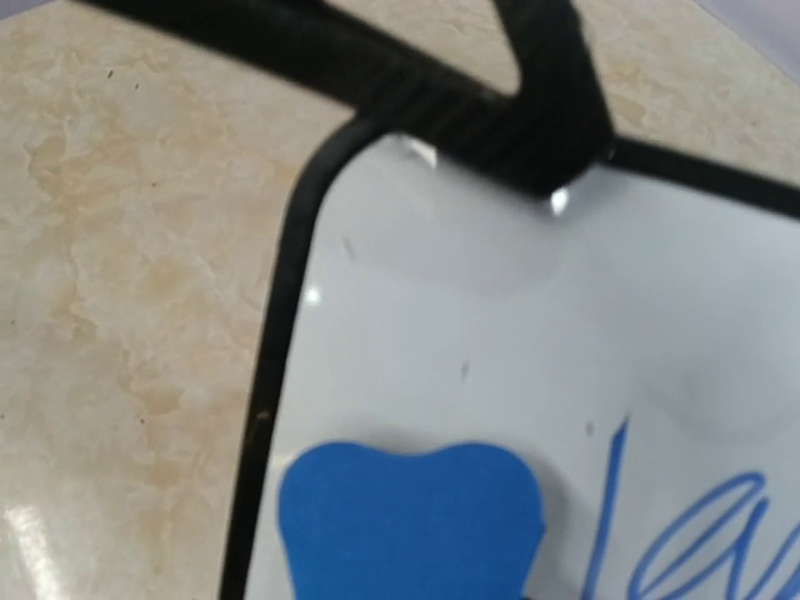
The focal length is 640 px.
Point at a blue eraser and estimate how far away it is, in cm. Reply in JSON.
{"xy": [445, 524], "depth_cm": 8.7}
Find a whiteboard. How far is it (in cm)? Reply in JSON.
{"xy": [613, 338], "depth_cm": 9.5}
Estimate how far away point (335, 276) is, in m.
0.097
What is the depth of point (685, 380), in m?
0.094
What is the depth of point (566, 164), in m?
0.086
